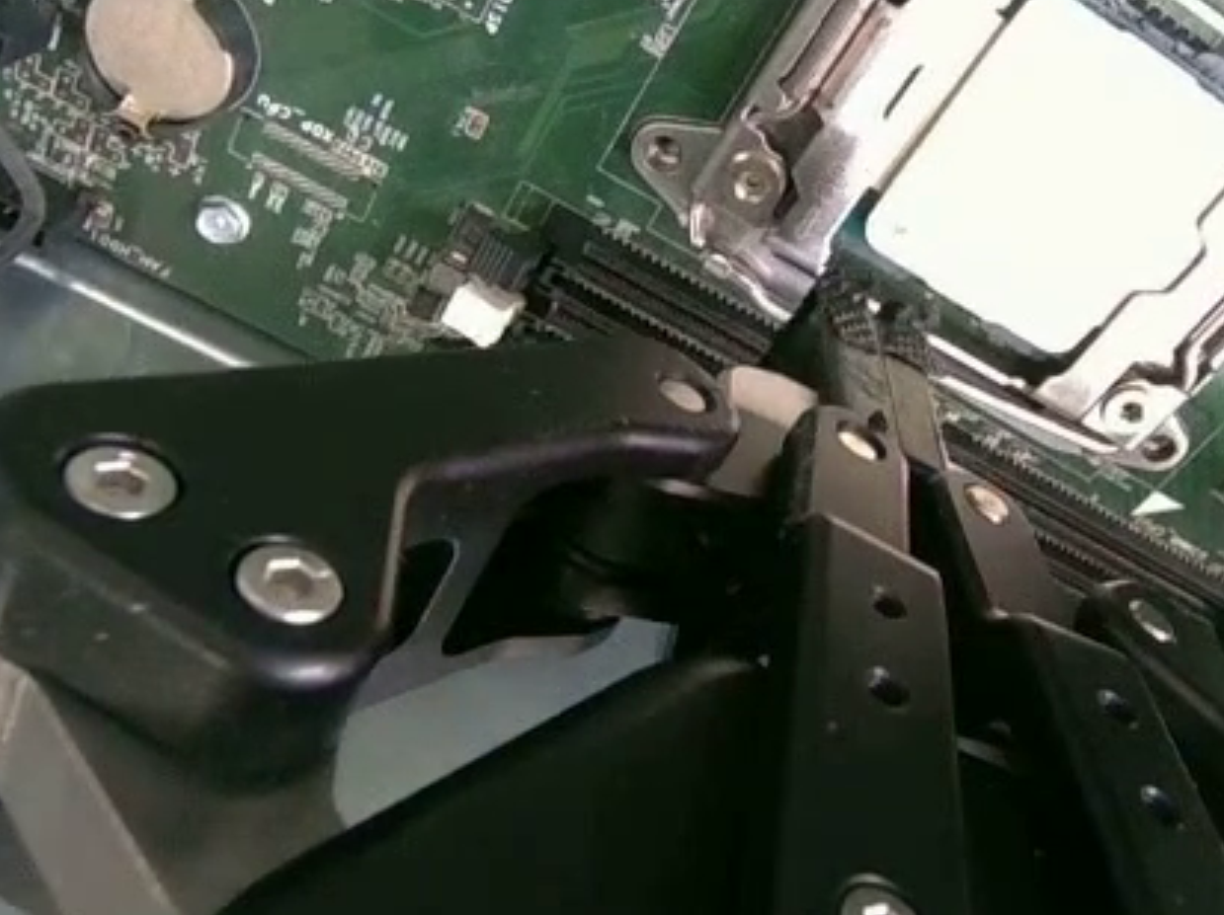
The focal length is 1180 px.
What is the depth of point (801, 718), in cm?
7.6
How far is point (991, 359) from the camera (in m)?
0.182
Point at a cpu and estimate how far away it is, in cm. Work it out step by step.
Location: (1086, 167)
Edges: (978, 312), (1158, 51)
Span in the image = √((1158 − 978)² + (312 − 51)²) = 317 px
Real span ≈ 4.3 cm
Depth = focal length × real span / span in the image = 1180 × 4.3 / 317 = 16.0 cm
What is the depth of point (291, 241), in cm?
18.0
